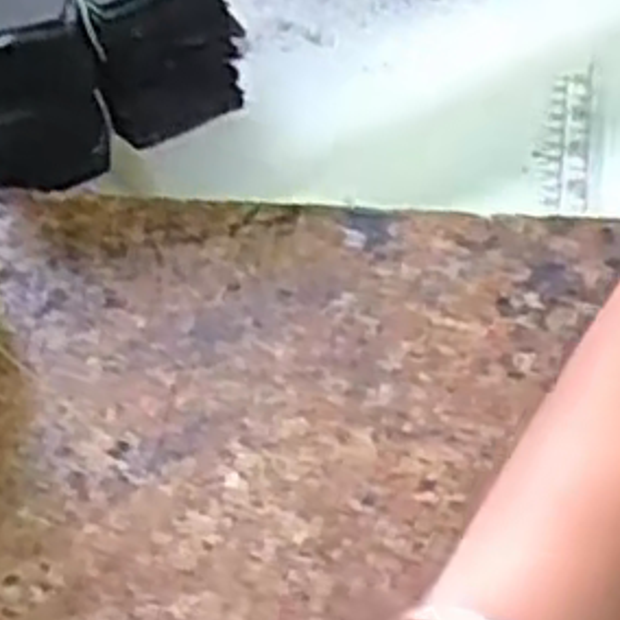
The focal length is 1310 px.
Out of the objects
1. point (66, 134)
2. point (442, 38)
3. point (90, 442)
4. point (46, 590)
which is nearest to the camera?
point (46, 590)

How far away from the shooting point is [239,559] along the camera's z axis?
397 millimetres

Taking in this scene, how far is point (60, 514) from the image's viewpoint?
410 millimetres

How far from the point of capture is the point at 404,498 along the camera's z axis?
412mm

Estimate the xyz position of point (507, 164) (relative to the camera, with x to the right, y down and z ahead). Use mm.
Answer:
(83, -61, 569)

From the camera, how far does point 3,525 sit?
1.334ft

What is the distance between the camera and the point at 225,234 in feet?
1.64

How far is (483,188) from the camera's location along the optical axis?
57.1 cm

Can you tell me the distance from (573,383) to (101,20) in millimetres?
268

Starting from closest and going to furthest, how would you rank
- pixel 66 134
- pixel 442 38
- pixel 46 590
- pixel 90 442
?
pixel 46 590 < pixel 90 442 < pixel 66 134 < pixel 442 38

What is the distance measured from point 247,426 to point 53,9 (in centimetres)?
18.6

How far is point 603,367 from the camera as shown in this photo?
31.9 cm

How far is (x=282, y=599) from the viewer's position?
1.272 feet

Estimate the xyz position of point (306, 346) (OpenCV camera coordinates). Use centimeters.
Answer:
(-0.1, 1.3, 45.9)

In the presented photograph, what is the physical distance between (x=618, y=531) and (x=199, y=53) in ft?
0.97

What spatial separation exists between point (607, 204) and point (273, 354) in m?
0.18

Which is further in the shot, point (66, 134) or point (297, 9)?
point (297, 9)

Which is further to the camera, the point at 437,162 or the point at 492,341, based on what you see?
the point at 437,162

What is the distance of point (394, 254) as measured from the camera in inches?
19.23

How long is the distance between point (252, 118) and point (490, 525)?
29.8 centimetres

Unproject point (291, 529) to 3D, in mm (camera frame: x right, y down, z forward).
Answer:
(-6, 69, 405)

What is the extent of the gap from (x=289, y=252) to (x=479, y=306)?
0.07 metres

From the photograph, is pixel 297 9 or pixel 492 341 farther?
pixel 297 9
